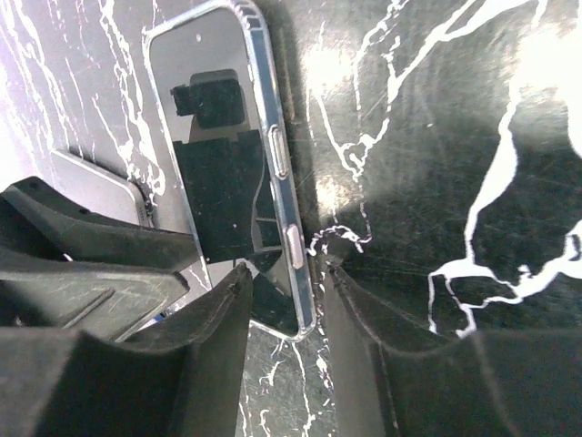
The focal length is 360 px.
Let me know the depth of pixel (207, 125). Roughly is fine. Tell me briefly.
Pixel (207, 125) appears at a camera distance of 0.16 m.
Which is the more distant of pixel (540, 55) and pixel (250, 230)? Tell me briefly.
In this photo, of pixel (540, 55) and pixel (250, 230), the more distant one is pixel (250, 230).
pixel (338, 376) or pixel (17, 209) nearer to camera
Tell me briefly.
Between pixel (338, 376) and pixel (17, 209), the one that comes first in depth is pixel (338, 376).
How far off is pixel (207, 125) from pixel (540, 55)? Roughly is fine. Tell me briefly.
Pixel (207, 125) lies at a distance from pixel (540, 55) of about 0.12 m.
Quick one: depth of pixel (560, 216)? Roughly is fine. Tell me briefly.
From the lens, pixel (560, 216) is about 0.09 m away.
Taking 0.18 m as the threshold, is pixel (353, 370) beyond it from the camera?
No.
